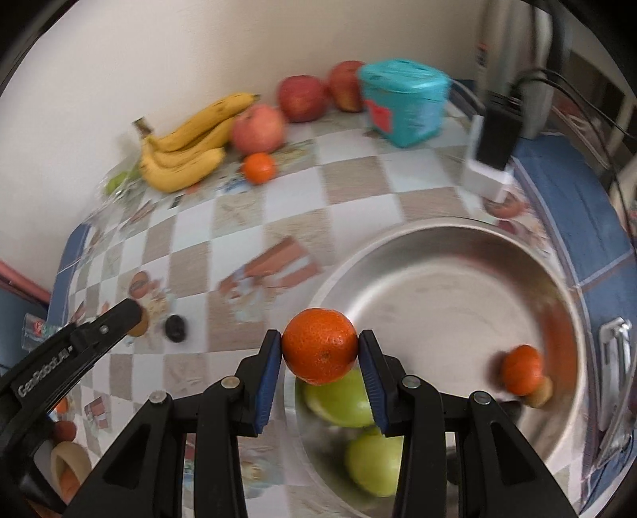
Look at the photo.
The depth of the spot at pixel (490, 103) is 12.1 cm.
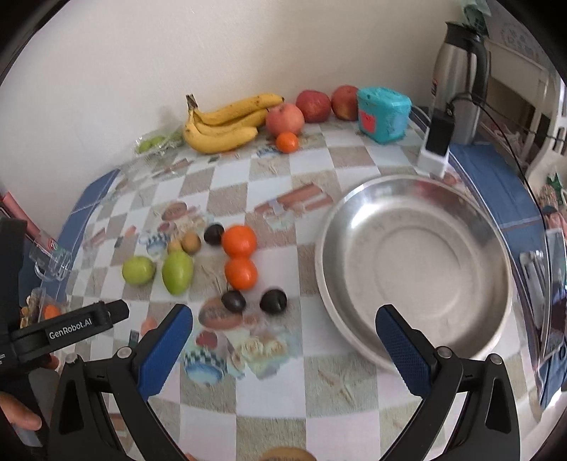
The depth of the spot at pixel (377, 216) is 24.4 cm.
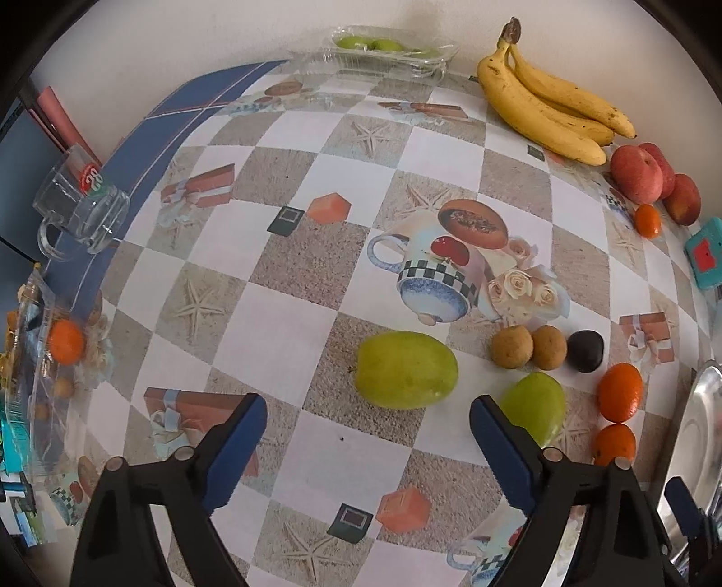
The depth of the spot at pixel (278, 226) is 18.3 cm.
